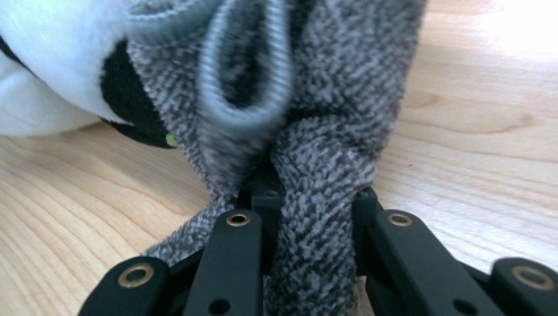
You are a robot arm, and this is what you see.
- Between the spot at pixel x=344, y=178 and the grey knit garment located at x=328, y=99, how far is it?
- Approximately 2.1 cm
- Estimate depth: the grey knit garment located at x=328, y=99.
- Approximately 7.5 cm
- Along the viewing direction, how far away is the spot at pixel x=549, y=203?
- Approximately 9.8 cm
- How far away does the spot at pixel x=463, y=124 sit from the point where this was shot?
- Approximately 11.8 cm
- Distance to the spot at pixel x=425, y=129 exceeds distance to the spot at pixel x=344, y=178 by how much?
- Approximately 4.8 cm
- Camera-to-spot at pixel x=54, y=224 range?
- Approximately 16.9 cm
